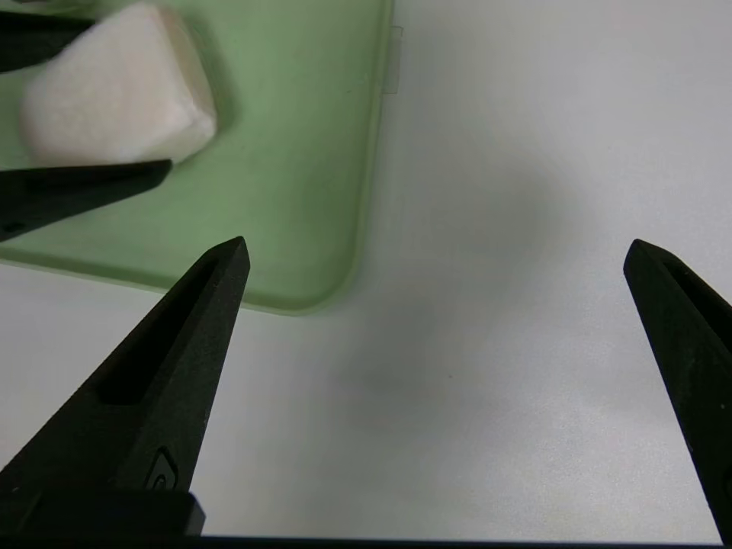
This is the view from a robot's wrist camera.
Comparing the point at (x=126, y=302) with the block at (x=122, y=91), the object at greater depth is the point at (x=126, y=302).
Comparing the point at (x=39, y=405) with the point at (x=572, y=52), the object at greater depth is the point at (x=39, y=405).
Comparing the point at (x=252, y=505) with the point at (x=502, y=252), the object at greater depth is the point at (x=252, y=505).
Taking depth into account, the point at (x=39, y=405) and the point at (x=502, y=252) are 28.0 cm apart.
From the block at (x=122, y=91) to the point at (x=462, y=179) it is 15.0 cm.
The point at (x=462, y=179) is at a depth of 22.3 cm.
